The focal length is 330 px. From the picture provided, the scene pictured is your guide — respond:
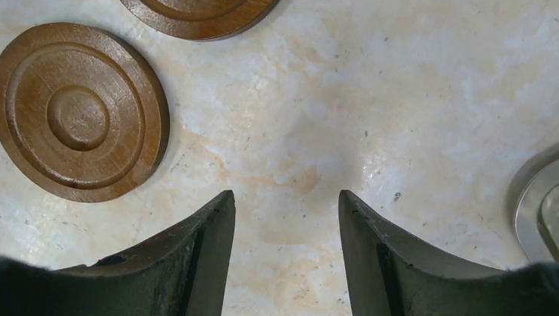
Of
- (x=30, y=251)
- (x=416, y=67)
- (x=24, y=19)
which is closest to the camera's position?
(x=416, y=67)

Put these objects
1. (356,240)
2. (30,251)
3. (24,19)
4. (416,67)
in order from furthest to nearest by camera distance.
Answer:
(30,251) → (24,19) → (416,67) → (356,240)

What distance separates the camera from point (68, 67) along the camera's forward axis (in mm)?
198

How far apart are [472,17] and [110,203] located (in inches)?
9.84

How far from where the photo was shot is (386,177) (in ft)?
0.65

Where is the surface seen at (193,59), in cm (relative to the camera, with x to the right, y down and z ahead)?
(-5.1, -5.9, 19.5)

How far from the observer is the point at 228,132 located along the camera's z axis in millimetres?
204

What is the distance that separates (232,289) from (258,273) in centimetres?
2.3

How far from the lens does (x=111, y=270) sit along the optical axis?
64 millimetres

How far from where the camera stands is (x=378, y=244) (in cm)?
8.6

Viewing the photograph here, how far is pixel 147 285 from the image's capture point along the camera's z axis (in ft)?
0.20

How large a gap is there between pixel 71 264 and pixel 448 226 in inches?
10.29

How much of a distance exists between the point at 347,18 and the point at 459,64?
68 millimetres

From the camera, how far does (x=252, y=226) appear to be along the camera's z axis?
0.22 m

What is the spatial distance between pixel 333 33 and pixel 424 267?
0.15 m

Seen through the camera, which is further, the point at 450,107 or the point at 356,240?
the point at 450,107

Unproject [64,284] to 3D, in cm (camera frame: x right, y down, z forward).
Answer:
(-2.7, 1.6, 4.3)

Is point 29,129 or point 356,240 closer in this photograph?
point 356,240

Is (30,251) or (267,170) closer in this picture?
(267,170)

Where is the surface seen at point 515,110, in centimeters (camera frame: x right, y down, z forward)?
(13.4, -2.7, 17.8)

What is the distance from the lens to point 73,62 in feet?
0.65

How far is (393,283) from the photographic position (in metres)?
0.07

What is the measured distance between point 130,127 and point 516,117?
227 mm
